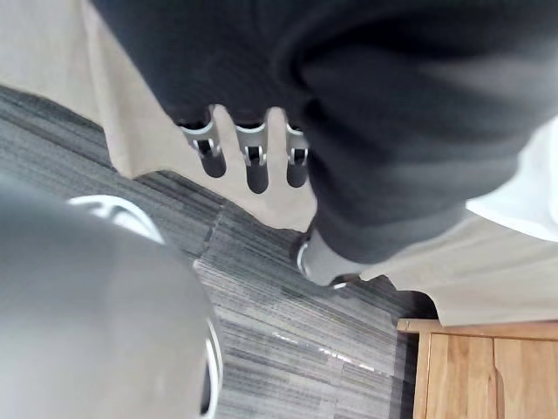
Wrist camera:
**Question:** Measure the straight-line distance from the wooden nightstand at [484, 371] to the point at [456, 143]. Use cm.
**Answer:** Approx. 71.4 centimetres

**Question:** checking depth order, the point at [320, 73] or the point at [148, 203] nearer the camera?
**Answer:** The point at [320, 73]

